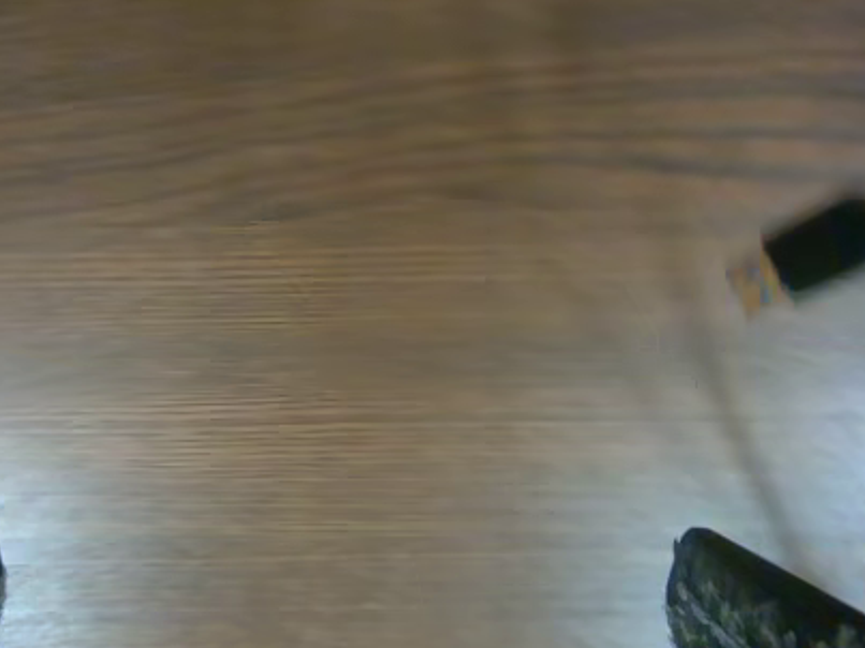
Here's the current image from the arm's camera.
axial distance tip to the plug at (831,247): 111 mm
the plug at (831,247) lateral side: right
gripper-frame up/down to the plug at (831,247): up by 4 mm
